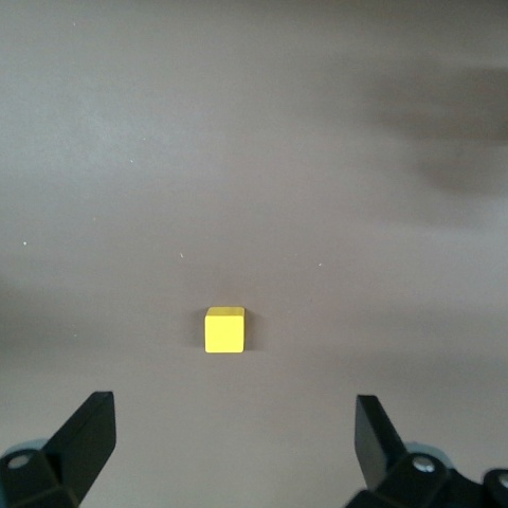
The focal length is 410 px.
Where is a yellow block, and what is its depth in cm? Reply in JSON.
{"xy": [224, 322], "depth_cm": 52.4}
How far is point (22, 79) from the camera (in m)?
0.542
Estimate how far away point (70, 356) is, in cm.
59.0
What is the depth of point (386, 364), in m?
0.580
